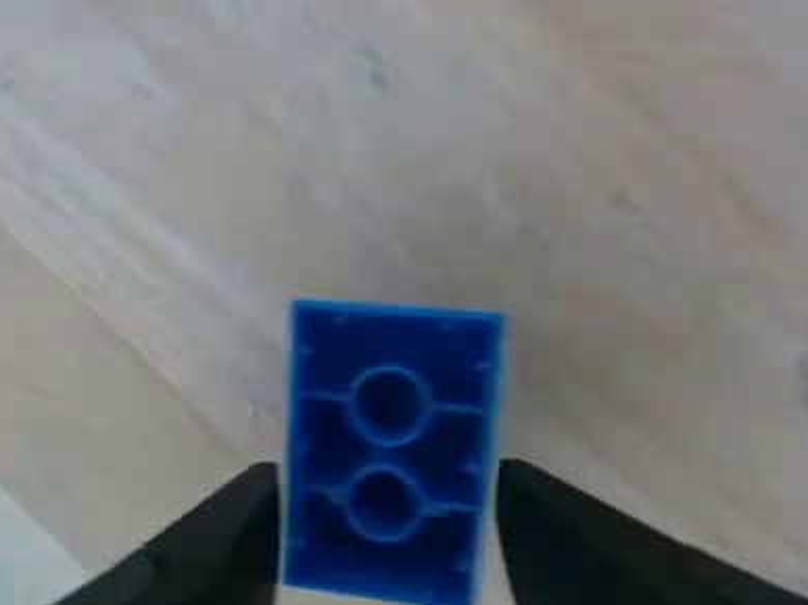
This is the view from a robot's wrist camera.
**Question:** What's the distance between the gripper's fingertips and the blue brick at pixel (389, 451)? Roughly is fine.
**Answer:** Around 1 cm.

